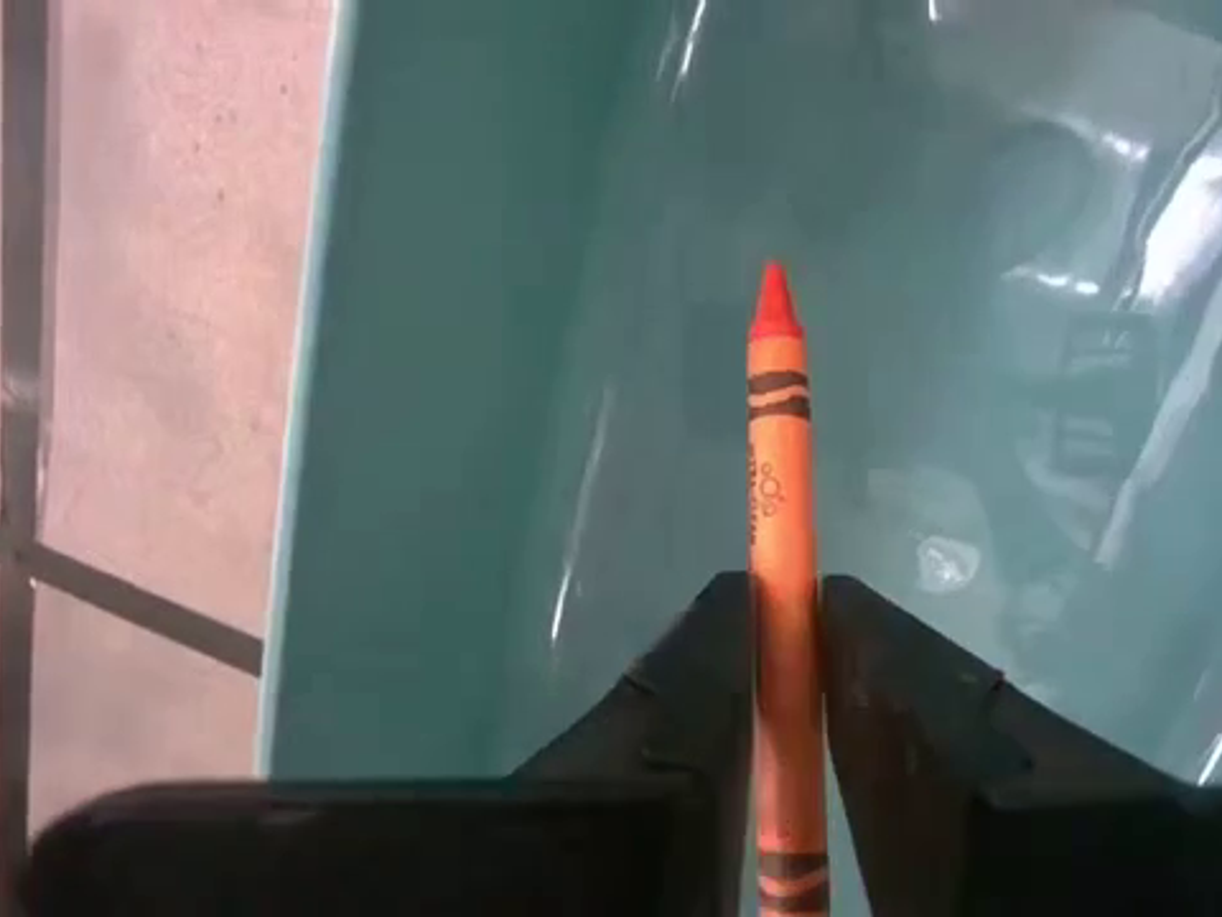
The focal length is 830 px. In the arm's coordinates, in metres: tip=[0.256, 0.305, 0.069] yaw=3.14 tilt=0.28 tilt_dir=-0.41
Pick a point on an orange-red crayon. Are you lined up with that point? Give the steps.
Orange-red crayon: at (772, 551)
Where the gripper would land: (843, 488)
Error right in the image ≈ -0.001 m
Error up in the image ≈ 0.009 m (as if seen from straight overhead; perspective puts the point's pixel below the landing spot)
Image right, in the arm's axes = (cos(yaw), sin(yaw)) = (cos(3.14), sin(3.14)) = (-1.000, 0.002)
Image up, in the arm's axes = (-sin(yaw), cos(yaw)) = (-0.002, -1.000)
Move = error right × image right + error up × image up = -0.001 × (-1.000, 0.002) + 0.009 × (-0.002, -1.000) = (0.001, -0.009) m
New position = tip + move = (0.256, 0.305) + (0.001, -0.009) = (0.257, 0.296) m
Distance to move = √(0.001² + (-0.009)²) = 0.009 m
Lined up (within 0.02 m)? 0.009 < 0.02, so yes
